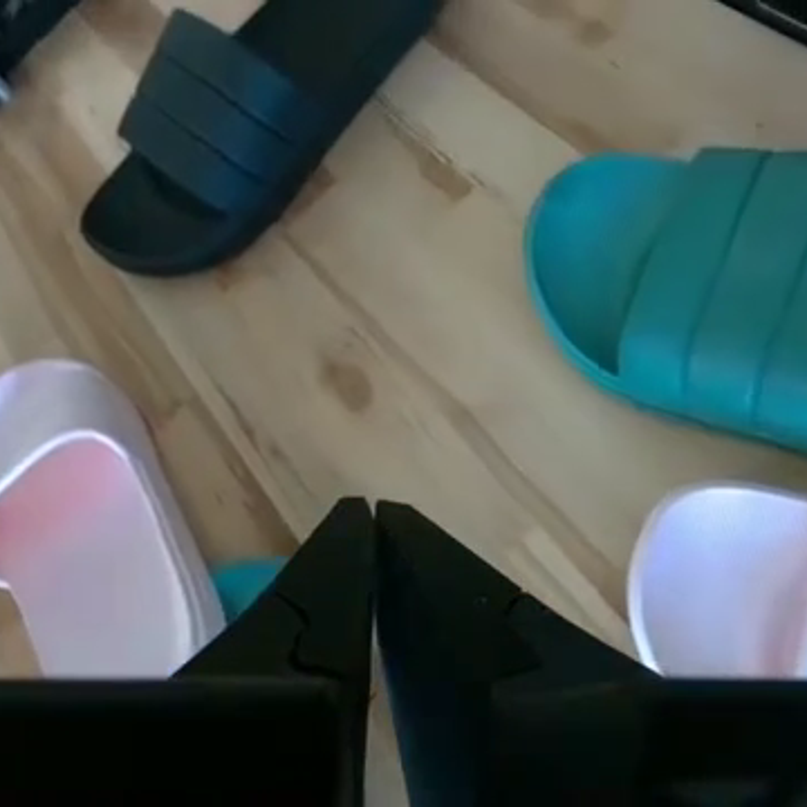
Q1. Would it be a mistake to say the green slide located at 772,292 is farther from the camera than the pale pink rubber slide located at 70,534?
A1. Yes

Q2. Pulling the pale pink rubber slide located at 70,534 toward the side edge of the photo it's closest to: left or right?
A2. Left

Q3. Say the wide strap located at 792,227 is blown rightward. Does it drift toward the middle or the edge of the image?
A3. The edge

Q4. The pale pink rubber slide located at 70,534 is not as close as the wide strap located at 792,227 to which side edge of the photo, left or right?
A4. Right

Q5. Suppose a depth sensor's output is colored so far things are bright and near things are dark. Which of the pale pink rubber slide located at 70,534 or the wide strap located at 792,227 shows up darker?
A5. The wide strap

